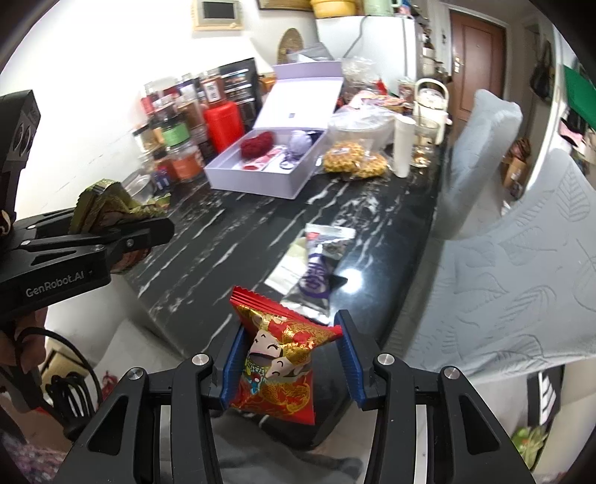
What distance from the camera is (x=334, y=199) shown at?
416mm

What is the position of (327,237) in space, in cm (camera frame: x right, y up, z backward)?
(4.4, 2.1, -28.8)

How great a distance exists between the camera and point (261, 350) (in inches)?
3.35

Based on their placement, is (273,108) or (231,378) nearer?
(231,378)

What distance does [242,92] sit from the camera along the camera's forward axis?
55.6 cm

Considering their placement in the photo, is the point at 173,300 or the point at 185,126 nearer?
the point at 173,300

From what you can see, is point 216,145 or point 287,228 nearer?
point 287,228

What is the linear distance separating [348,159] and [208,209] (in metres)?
0.310

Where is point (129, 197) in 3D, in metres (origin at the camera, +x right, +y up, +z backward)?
(-0.097, 0.034, -0.108)

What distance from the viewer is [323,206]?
40.8cm

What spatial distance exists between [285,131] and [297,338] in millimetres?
587

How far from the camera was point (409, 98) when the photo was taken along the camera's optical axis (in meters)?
0.670

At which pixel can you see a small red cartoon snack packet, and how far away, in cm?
(279,365), 8.0 cm

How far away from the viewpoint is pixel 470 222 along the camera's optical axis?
1229 millimetres

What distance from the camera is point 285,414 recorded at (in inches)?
3.35

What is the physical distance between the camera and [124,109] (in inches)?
17.12

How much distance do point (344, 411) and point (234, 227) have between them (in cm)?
34.3

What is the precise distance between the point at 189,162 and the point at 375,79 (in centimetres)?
78.6
